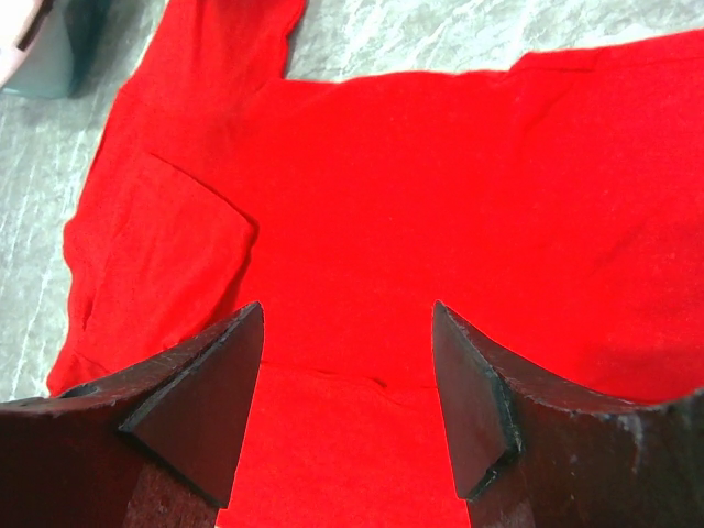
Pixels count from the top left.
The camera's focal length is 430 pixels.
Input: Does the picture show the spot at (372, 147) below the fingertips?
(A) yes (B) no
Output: B
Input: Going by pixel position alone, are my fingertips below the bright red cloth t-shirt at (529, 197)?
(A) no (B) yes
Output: B
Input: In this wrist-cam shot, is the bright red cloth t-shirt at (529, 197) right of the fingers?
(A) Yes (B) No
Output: A
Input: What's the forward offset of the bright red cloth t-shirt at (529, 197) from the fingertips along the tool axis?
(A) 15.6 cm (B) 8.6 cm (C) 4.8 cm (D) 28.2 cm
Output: B
